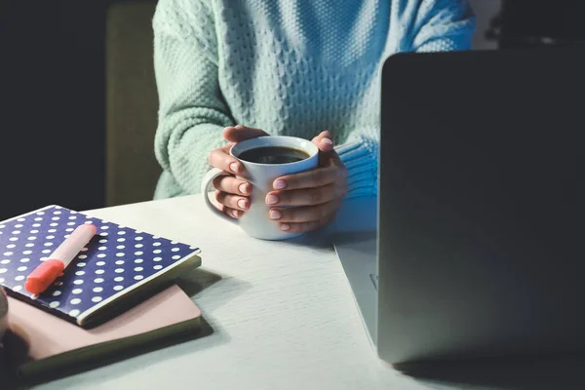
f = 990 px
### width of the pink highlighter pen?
~18 mm

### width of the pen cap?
~21 mm

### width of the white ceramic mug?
~110 mm

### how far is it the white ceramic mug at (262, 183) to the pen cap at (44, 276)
~255 mm

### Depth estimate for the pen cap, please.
~917 mm

